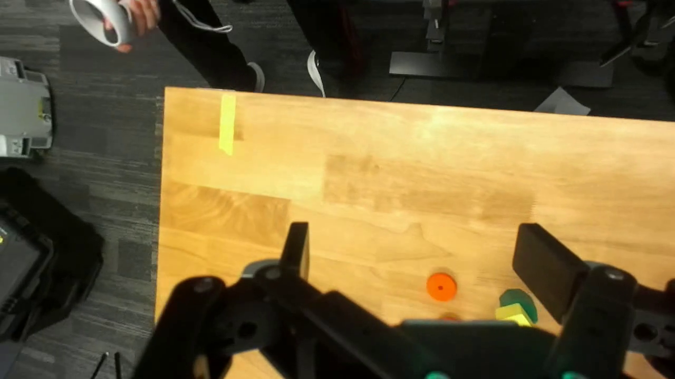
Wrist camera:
Input: A vertical line starts at the photo's centre and slides sideways. To reach a side edge without ever crossing the orange disc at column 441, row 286, which way should it slide, left or right?
Output: left
Input: Mirror this picture across its vertical midline: is the small yellow cube-like block at column 512, row 312 now right or left of centre?
Output: left
Input: Placing a thin print of this photo face down on a lightbox and looking down through the paper, which side would the small yellow cube-like block at column 512, row 312 appear on: left or right?
Output: left
